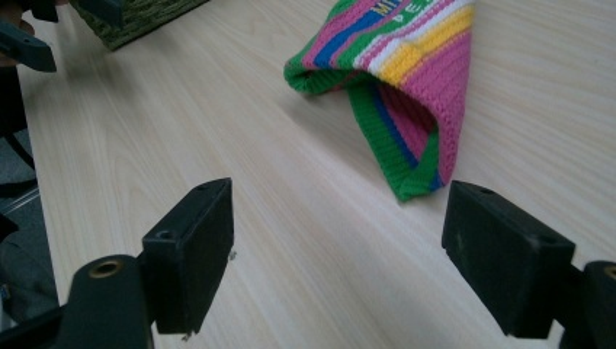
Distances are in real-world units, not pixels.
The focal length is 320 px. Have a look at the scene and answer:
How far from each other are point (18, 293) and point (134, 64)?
25.5cm

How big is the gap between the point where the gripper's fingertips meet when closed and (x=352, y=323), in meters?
0.088

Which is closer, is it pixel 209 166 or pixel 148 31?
pixel 209 166

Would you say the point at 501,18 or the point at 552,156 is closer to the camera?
the point at 552,156

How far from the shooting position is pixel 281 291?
0.179 m

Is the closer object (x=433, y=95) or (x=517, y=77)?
(x=433, y=95)

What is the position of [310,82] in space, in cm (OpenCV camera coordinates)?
(0.2, -6.9, 23.8)

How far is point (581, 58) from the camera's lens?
0.224 metres

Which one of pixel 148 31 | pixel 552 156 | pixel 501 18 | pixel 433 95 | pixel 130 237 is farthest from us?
pixel 148 31

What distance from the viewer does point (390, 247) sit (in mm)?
180

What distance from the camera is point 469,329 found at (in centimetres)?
15.1

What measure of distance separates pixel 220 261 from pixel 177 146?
20.0 cm

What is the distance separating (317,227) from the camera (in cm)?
19.6

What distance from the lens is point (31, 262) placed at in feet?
1.086

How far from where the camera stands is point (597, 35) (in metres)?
0.232

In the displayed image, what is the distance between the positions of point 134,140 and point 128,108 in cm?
4.6

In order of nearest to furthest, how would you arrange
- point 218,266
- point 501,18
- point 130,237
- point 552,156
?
point 218,266
point 552,156
point 130,237
point 501,18

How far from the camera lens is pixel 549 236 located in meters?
0.064

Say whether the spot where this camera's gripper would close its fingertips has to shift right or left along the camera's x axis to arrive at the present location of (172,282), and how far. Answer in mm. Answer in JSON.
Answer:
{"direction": "left", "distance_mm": 36}

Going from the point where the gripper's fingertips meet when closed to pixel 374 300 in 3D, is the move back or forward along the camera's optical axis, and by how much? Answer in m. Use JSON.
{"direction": "forward", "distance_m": 0.055}

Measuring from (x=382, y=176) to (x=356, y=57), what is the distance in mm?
76

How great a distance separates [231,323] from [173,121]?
7.10 inches

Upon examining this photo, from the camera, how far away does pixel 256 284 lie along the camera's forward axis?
18.4 cm

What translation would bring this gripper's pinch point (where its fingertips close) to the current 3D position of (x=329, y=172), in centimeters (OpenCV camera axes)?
(0.6, -0.8, 10.3)

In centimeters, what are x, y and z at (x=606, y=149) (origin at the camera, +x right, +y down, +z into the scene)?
(17.6, -1.5, 18.5)

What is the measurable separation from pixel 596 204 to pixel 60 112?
44.1 centimetres

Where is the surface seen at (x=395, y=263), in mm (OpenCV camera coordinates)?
(49, 50, 175)
